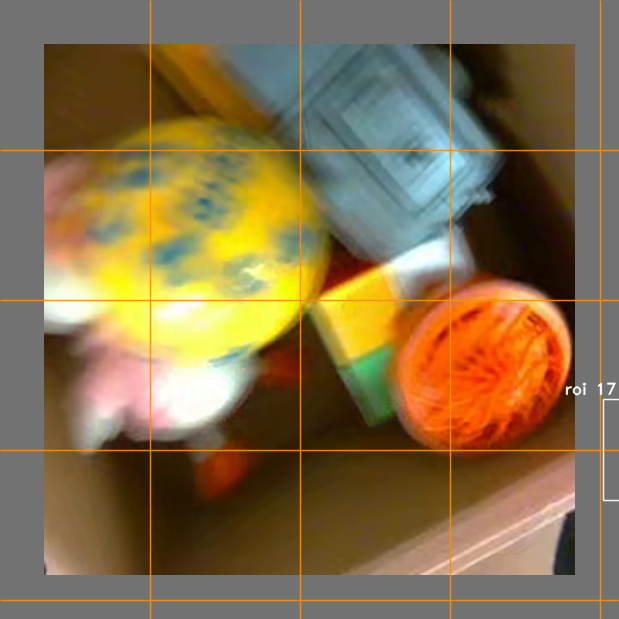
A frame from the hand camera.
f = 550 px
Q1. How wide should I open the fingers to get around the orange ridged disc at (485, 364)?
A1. I'd put it at 5.4cm.

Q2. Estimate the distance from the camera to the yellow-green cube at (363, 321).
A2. 17.7cm, roughly.

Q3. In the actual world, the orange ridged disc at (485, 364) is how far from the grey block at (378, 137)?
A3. Around 7.5cm, point to point.

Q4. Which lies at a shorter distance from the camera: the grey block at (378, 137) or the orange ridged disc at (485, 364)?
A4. Pretty sure it's the grey block.

